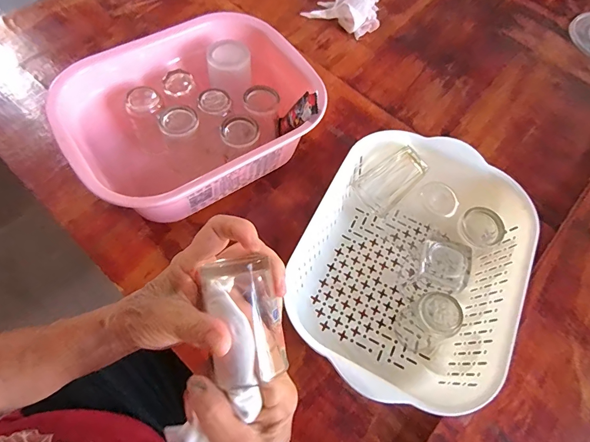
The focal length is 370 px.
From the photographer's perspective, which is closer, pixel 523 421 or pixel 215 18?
pixel 523 421

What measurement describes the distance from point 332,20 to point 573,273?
561 mm

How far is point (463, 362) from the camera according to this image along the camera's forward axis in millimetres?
396

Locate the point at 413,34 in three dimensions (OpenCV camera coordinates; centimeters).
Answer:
(22.0, -34.5, 69.6)

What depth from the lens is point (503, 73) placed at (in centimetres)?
66.3

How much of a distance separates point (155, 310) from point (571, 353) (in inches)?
18.22

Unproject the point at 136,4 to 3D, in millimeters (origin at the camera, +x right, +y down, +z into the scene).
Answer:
(-293, -400, 684)

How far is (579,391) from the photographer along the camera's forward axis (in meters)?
0.420

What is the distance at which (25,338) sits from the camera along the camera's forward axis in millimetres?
302

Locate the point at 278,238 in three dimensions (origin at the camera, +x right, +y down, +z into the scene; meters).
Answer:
(-0.022, 0.024, 0.500)

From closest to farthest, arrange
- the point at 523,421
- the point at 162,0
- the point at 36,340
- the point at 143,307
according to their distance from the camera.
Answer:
1. the point at 143,307
2. the point at 36,340
3. the point at 523,421
4. the point at 162,0

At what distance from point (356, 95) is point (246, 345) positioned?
49.3 centimetres

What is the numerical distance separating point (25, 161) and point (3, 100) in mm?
137

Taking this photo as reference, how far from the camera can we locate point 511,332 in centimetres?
36.0

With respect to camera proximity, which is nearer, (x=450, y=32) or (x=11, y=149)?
(x=11, y=149)

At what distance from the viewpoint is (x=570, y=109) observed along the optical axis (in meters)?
0.635

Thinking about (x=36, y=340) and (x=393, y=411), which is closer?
(x=36, y=340)

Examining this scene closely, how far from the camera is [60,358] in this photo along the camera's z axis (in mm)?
290

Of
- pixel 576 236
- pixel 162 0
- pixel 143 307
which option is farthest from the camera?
pixel 162 0

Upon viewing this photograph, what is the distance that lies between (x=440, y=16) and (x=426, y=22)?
0.036 m

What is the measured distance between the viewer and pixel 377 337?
44.6 cm

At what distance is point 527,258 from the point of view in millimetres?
397

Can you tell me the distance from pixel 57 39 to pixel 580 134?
0.884 metres
